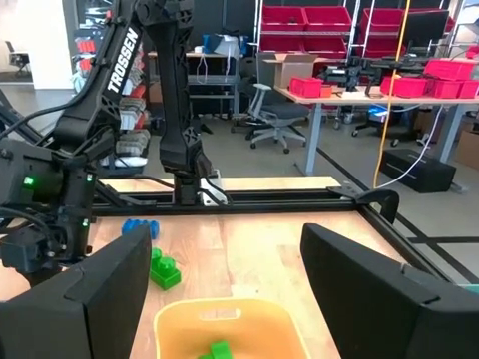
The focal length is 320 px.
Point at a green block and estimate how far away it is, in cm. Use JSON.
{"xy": [164, 272], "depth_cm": 46.7}
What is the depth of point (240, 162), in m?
3.216
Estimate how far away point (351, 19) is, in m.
3.769
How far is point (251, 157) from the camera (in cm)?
333.3
